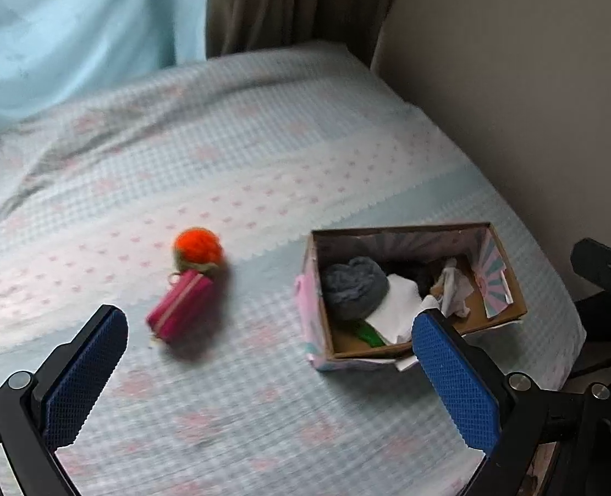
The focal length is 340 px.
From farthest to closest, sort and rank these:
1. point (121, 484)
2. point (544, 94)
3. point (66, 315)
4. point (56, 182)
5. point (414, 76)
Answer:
point (414, 76) > point (544, 94) > point (56, 182) > point (66, 315) > point (121, 484)

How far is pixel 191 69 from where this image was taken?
25.52 inches

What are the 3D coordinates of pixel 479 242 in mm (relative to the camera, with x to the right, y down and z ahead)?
(295, -4, 516)

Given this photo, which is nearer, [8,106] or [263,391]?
[263,391]

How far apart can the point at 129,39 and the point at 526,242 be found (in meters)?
1.110

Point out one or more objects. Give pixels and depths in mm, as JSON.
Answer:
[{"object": "bed", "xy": [216, 427], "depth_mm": 390}, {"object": "pink pouch", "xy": [183, 306], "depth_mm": 409}, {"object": "cardboard box", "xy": [318, 317], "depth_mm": 389}, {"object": "orange pompom", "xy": [197, 246], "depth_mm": 453}]

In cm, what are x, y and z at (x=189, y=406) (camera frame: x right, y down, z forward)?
(-14.9, 21.6, 39.8)

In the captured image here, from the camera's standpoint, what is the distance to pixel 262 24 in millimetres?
720

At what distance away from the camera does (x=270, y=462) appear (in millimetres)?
376

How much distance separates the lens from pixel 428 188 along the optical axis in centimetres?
64.3

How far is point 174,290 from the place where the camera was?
0.415 meters

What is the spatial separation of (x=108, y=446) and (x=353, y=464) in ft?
1.078

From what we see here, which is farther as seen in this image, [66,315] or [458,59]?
[458,59]

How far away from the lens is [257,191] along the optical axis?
56.3 centimetres

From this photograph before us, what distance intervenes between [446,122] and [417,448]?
809 mm

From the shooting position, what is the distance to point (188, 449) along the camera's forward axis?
36.5 cm

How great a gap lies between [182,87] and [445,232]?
1.902 ft

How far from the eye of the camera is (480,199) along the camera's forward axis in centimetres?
65.7
